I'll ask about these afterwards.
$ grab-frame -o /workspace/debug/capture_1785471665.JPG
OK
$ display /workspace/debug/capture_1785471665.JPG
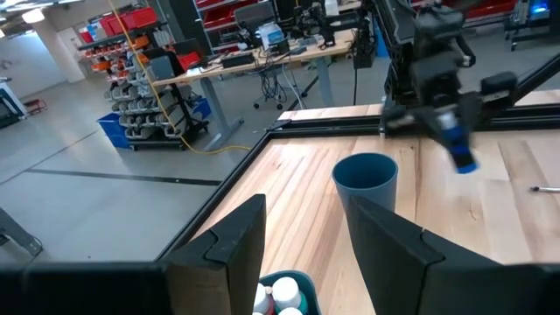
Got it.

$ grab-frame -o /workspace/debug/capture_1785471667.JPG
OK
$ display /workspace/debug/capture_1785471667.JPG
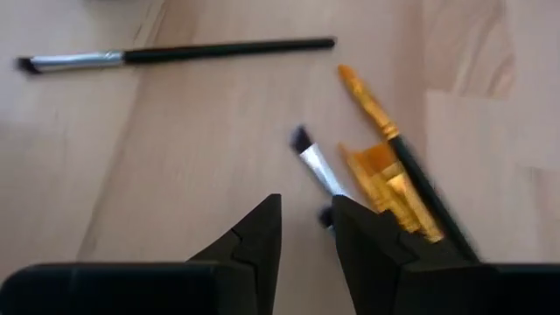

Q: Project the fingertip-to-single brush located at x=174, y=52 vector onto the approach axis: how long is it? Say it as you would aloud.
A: Two inches
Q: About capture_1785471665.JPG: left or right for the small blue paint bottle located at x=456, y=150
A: Right
